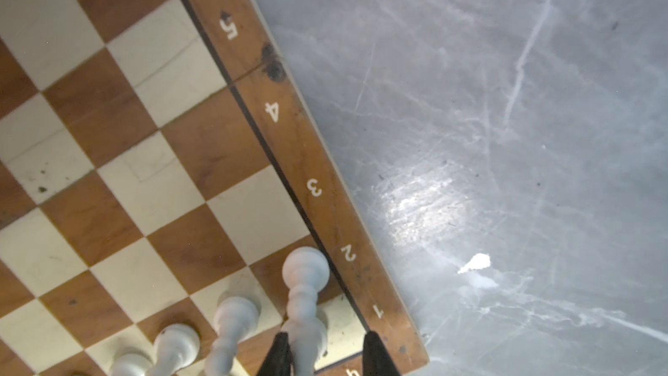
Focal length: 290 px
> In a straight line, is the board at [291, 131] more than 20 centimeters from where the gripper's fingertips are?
No.
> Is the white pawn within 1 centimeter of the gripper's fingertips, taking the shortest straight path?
No.
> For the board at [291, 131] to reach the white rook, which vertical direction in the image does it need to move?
Down.
